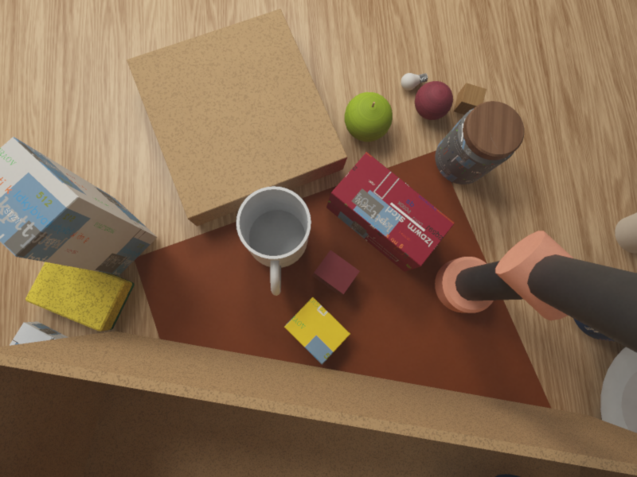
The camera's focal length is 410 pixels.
The z-distance from the camera to the block at (335, 273) is 0.481 metres.
In camera coordinates, the mug at (274, 229) has a depth of 0.529 metres.
The estimated distance from the box at (388, 214) to the spot at pixel (190, 166) is 0.243 metres.
The distance between the lens and the box at (388, 214) is 0.469 metres.
The spot at pixel (297, 469) has a depth from the camera of 0.484 metres.
